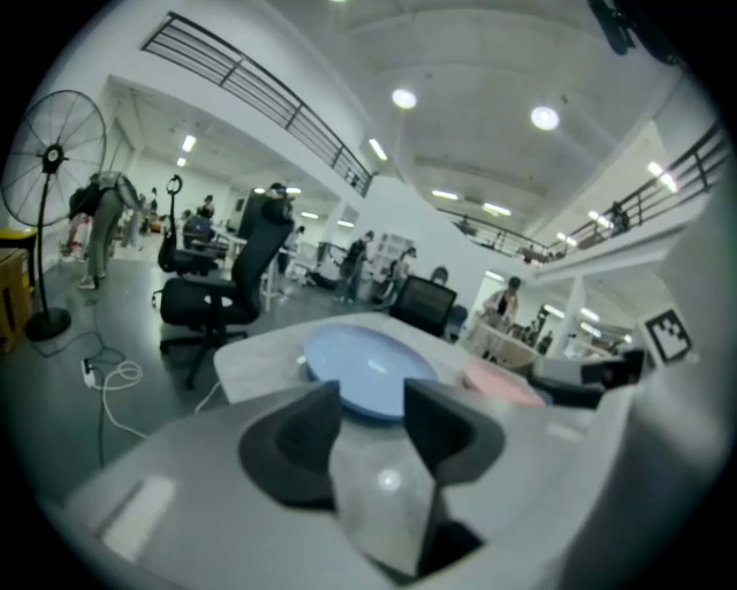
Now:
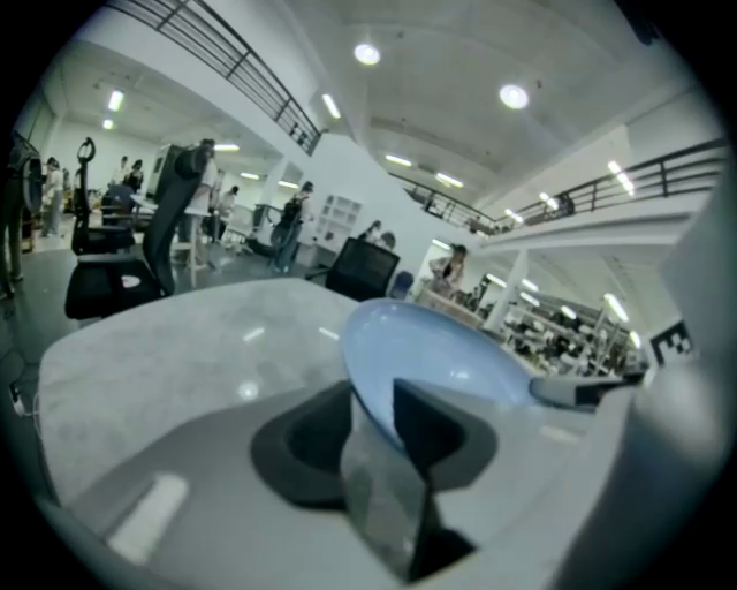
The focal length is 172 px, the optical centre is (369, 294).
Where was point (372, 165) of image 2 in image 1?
[421, 202]
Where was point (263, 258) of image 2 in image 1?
[325, 290]
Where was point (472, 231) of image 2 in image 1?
[526, 260]
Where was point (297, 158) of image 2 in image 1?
[353, 200]
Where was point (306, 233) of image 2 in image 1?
[365, 269]
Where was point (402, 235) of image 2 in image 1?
[455, 269]
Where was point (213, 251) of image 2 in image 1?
[281, 281]
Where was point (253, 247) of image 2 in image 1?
[316, 279]
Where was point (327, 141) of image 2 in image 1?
[378, 182]
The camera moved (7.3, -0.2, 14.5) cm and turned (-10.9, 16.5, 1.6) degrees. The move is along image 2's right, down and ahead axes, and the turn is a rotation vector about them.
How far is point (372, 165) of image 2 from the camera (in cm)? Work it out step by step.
Match in image 1: (421, 202)
Lens distortion: too large to triangulate
Depth by eye ≈ 350.2 cm
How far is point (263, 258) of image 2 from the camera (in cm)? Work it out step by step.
Match in image 1: (325, 290)
Lens distortion: too large to triangulate
Depth by eye ≈ 295.1 cm
